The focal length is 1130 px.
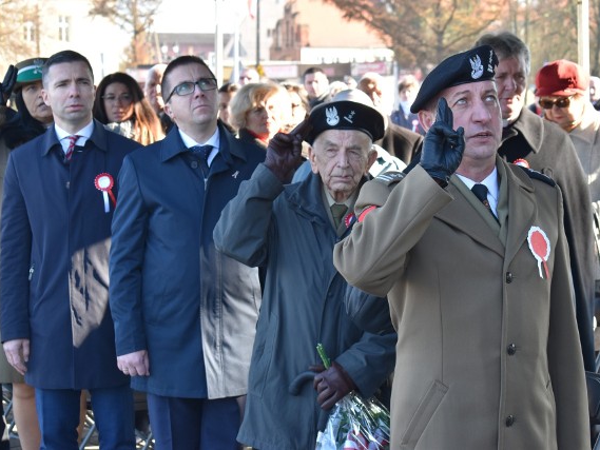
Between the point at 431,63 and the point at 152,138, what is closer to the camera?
the point at 152,138

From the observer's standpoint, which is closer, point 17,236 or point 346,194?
point 346,194

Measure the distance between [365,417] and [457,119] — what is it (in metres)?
1.07

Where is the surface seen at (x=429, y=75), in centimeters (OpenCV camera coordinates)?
(36, -41, 311)

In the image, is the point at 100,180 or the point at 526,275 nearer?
the point at 526,275

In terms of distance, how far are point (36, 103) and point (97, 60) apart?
15.9 meters

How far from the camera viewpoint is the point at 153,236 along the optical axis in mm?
4585

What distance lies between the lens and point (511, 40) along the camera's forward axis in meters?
4.45

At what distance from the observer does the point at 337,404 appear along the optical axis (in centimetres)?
362

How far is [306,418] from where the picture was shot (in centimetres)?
376

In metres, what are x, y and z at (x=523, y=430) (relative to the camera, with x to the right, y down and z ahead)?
(0.58, 0.53, 2.93)

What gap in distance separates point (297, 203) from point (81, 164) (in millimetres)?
1454

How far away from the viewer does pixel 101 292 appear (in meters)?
4.99

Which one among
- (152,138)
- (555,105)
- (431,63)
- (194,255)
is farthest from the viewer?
(431,63)

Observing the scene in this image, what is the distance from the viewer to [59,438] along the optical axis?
4.93 meters

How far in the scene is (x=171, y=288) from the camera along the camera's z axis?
4.53m

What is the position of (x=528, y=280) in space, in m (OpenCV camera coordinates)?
(0.60, 0.15, 2.94)

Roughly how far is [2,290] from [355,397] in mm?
2010

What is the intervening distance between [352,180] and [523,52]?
1015 mm

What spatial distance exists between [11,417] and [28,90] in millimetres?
2281

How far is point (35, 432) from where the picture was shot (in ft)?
18.3

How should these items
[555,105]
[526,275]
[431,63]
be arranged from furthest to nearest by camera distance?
[431,63] → [555,105] → [526,275]

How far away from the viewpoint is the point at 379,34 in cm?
3472
